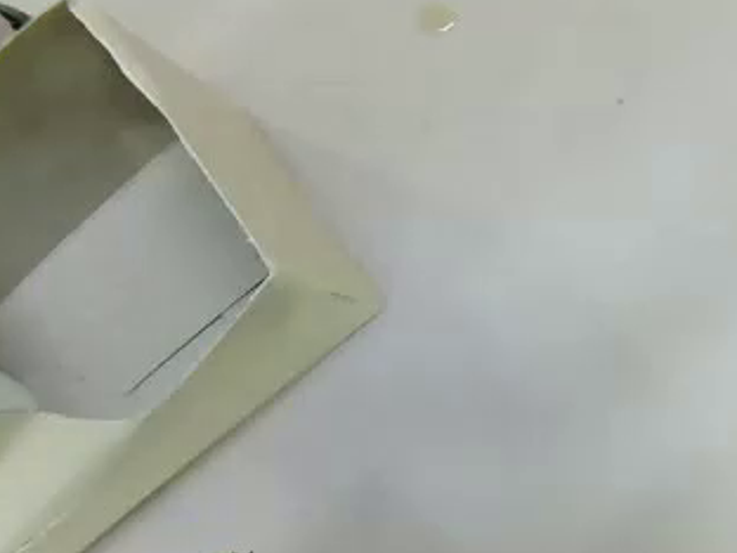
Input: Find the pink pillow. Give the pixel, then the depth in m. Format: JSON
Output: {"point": null, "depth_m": null}
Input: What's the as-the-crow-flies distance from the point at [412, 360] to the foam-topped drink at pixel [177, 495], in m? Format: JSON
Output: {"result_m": null}
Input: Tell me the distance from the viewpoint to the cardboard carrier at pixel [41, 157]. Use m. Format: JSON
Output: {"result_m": 0.232}
